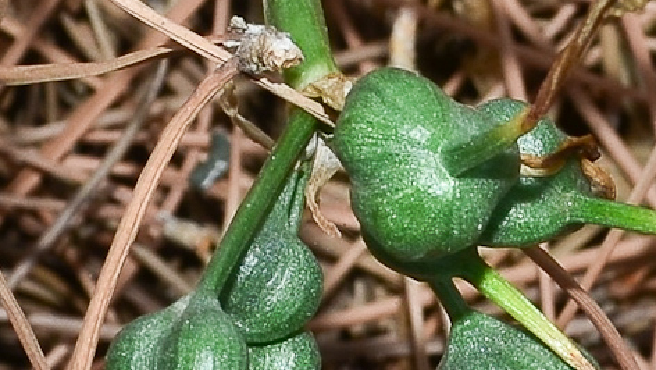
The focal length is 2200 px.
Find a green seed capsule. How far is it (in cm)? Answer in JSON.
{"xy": [417, 167], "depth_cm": 14.0}
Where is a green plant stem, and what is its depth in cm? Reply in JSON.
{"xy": [257, 203], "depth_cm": 14.7}
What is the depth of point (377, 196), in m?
0.142
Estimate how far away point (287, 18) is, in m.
0.159
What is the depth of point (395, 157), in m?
0.141
